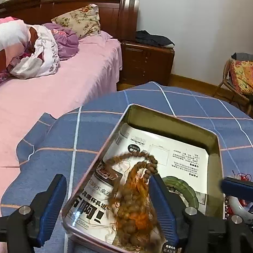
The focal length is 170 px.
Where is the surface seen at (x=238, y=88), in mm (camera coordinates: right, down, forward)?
(948, -321, 1154)

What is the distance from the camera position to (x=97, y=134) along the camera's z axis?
0.25 meters

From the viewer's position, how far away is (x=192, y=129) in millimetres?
244

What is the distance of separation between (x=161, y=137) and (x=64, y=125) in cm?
15.6

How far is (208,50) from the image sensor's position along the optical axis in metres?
1.75

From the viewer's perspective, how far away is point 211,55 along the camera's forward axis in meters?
1.79

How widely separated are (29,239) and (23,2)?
235.2cm

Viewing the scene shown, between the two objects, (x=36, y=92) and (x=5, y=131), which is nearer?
(x=5, y=131)

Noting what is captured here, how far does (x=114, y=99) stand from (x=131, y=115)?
0.08 metres

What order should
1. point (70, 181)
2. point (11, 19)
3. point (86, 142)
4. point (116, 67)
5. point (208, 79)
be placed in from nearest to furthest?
1. point (70, 181)
2. point (86, 142)
3. point (11, 19)
4. point (116, 67)
5. point (208, 79)

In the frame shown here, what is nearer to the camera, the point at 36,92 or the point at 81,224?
the point at 81,224

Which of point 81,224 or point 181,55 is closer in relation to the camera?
point 81,224

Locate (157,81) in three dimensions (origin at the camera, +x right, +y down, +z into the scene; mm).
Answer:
(324, -463, 1685)

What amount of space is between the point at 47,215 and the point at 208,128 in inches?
12.65

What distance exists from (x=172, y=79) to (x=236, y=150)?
191.1cm

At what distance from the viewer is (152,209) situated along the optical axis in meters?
0.15

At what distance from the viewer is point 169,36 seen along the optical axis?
172.3cm

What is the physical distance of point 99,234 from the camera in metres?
0.14

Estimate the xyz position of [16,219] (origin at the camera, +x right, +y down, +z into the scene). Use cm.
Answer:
(-5.1, 4.4, 5.7)

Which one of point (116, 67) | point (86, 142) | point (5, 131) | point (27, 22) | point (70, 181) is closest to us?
point (70, 181)

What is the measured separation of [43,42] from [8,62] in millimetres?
255

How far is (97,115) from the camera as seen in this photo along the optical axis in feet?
0.93

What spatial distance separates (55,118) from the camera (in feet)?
1.58
